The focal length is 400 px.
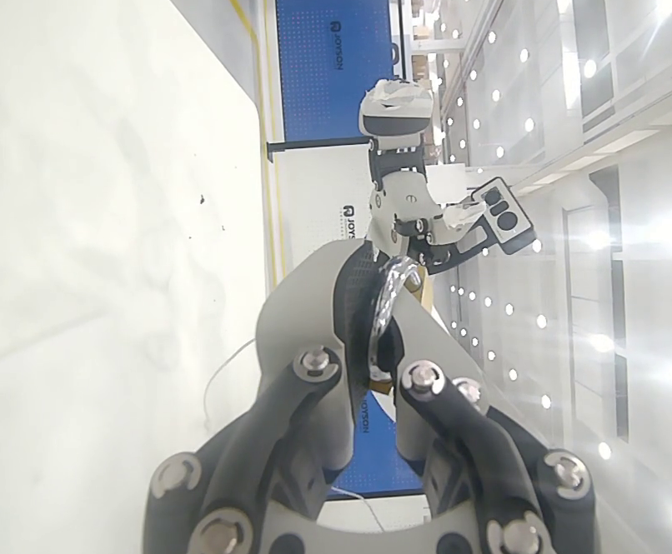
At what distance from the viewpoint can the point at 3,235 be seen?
0.772 ft

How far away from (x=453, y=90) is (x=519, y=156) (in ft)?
6.903

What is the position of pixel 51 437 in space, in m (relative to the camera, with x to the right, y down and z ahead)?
(-0.179, 0.101, 0.260)

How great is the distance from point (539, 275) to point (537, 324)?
719 mm

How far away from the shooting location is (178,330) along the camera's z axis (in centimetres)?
43.0

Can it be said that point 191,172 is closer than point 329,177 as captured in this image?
Yes

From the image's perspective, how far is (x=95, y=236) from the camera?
31.3cm

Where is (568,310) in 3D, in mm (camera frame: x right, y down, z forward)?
(2946, 425, 4749)

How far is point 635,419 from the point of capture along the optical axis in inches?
143.87

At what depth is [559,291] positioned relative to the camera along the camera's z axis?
4900 millimetres

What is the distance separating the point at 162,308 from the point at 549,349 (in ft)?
19.023

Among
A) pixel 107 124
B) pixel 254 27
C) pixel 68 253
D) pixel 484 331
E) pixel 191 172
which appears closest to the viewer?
pixel 68 253

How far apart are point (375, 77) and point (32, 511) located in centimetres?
347.0

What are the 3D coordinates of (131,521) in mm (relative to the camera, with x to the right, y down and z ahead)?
(-168, 200, 333)

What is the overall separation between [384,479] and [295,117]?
313.2 cm

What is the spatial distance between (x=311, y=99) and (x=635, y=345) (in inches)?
151.28

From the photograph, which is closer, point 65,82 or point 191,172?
point 65,82

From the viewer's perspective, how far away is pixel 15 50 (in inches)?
9.55

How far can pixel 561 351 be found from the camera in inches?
193.16

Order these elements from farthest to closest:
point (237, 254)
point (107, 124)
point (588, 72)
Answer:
point (588, 72) > point (237, 254) > point (107, 124)

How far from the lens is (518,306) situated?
233.96 inches

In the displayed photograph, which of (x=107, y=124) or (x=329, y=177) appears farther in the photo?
(x=329, y=177)

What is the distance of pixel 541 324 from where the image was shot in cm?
536.0
